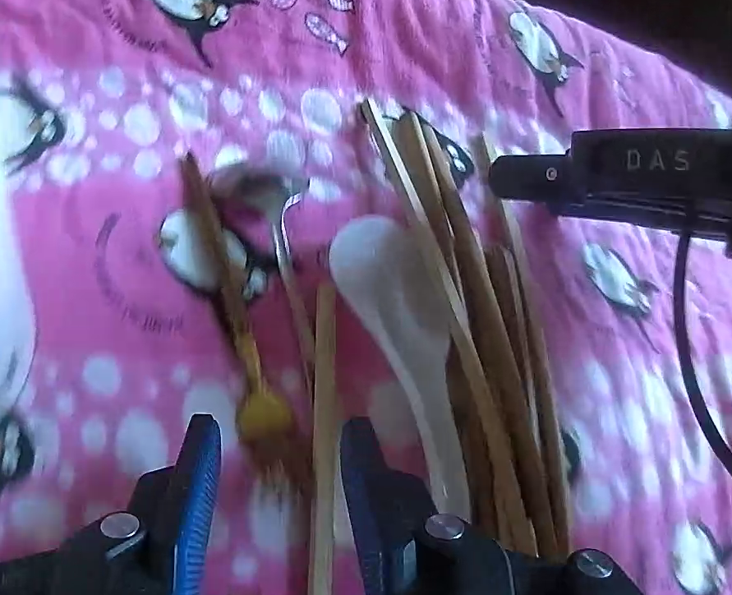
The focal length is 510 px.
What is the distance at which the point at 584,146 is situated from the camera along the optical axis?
0.14m

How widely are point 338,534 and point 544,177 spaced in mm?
149

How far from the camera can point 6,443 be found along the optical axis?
12.4 centimetres

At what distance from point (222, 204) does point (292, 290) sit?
0.153 feet

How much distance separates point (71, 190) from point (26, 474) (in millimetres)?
115

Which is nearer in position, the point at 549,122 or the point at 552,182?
the point at 552,182

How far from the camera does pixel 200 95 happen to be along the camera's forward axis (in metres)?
0.21

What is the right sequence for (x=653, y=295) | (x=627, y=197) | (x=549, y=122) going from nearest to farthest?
(x=627, y=197)
(x=653, y=295)
(x=549, y=122)

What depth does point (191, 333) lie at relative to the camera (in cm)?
16.2

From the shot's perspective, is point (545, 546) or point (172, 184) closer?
point (545, 546)

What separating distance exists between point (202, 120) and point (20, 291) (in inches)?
4.65

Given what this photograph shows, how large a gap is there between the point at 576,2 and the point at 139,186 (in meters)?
1.02

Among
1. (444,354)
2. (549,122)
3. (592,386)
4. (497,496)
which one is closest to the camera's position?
(497,496)

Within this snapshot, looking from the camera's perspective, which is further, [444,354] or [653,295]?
[653,295]

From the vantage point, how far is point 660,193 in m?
0.12

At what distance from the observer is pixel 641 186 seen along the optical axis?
0.13 meters

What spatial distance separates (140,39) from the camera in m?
0.20

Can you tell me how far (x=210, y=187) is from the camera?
194 millimetres

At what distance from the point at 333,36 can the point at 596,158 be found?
14.8cm

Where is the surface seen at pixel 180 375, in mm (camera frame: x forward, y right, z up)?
(154, -59, -25)

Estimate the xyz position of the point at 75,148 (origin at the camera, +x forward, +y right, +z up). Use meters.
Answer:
(0.185, -0.123, 0.066)

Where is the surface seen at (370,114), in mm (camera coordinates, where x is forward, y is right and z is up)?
(230, 4, 86)

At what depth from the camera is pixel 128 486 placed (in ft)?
0.43
